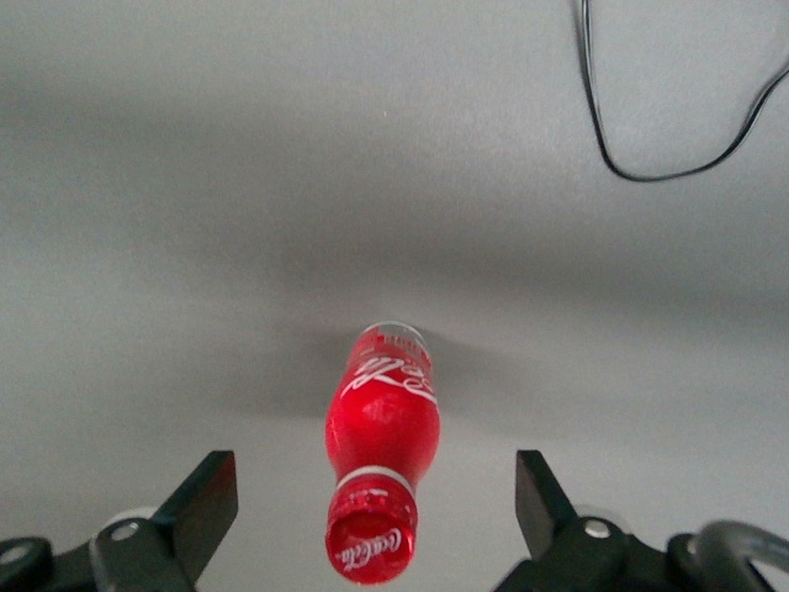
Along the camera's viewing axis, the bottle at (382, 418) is 7.3 inches out.
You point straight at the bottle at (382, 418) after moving 0.1 inches right and 0.0 inches up.
